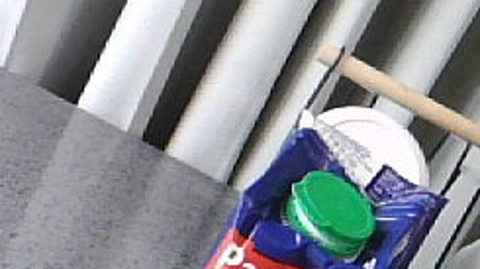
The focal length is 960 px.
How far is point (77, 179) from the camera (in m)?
0.688
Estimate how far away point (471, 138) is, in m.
0.641
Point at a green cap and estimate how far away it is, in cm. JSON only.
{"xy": [328, 207], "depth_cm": 32.3}
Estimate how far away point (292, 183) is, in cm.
33.4
